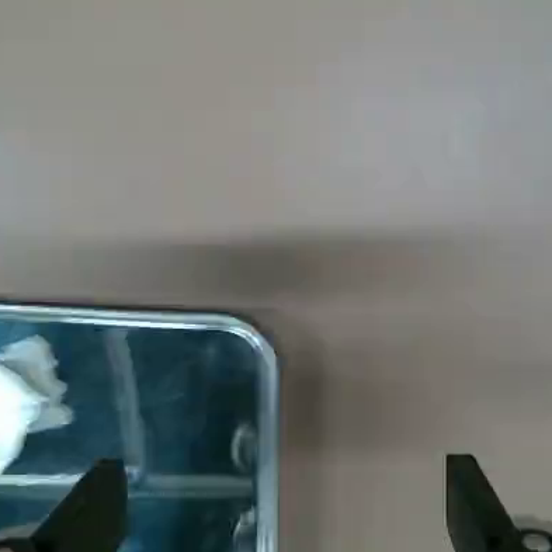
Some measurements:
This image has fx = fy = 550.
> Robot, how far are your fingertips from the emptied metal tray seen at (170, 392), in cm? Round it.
Approx. 14 centimeters
